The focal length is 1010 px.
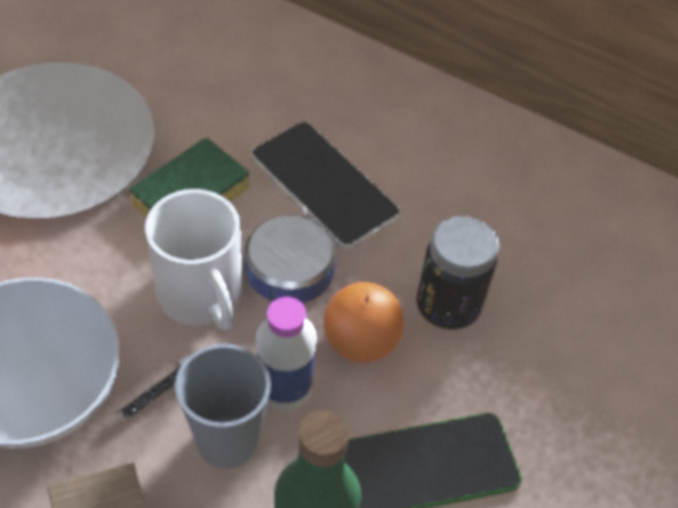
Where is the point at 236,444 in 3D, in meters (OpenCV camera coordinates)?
(-0.081, 0.152, 0.796)

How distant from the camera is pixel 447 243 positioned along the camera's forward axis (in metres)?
0.878

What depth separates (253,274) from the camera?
932 mm

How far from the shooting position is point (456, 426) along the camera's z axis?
0.872 metres

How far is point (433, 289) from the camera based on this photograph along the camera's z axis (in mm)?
901

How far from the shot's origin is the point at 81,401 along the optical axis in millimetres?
864

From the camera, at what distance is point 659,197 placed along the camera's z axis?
1053mm

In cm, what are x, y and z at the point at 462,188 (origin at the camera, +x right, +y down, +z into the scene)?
(12.4, -6.5, 104.6)

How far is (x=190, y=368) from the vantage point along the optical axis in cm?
79.5

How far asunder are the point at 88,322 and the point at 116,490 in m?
0.179

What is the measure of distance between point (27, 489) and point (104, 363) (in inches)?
4.94

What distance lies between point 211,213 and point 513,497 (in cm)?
36.1

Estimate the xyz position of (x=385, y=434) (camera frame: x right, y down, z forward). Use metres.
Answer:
(0.040, 0.154, 0.863)

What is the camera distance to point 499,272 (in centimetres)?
98.4

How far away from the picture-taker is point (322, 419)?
0.619 meters

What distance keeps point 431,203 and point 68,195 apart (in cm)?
36.2
